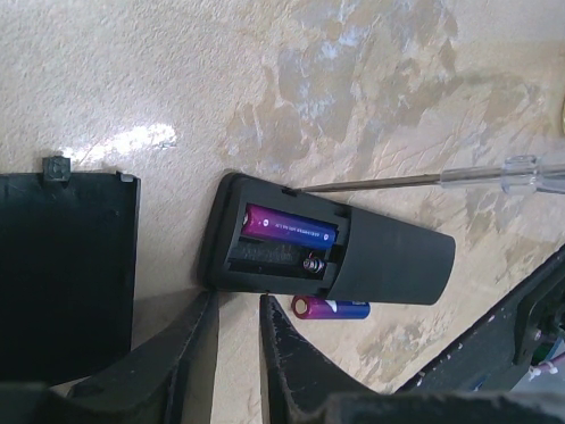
camera range to the point at (418, 26) = 18 cm
camera range to the point at (46, 420) = 3 cm
camera range to the point at (340, 381) = 8 cm
camera range to the point at (116, 395) = 7 cm
camera range to the point at (61, 212) = 10 cm
camera range to the point at (182, 260) = 14 cm
direct distance the point at (46, 420)–the point at (61, 212) = 8 cm
